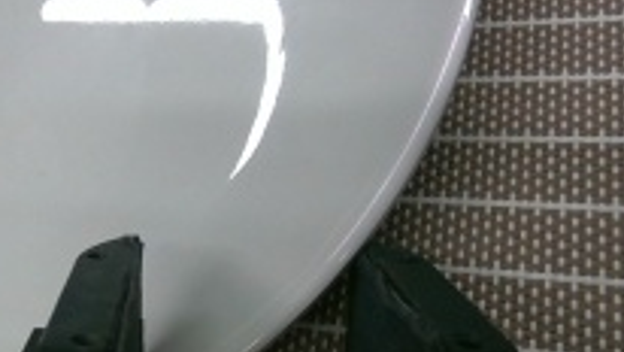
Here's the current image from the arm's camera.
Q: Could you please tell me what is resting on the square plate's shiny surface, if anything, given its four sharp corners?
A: The plate's visible edge is curved, not square.
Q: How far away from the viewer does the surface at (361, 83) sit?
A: 101 millimeters
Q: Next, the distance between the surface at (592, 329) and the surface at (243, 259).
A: 55 millimeters
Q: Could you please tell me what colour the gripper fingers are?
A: Very dark, nearly black
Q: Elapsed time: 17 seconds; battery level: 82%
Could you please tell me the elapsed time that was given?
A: 17 seconds
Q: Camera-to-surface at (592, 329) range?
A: 109 millimeters
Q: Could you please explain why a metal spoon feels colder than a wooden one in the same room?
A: Metal conducts heat away from your hand faster than wood does.
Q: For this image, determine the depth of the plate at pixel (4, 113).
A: 143 millimeters
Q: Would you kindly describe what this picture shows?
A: A close-up view shows part of a glossy, pale plate with a bright reflection on a woven brown and light-coloured mat, with dark gripper fingers at the bottom.
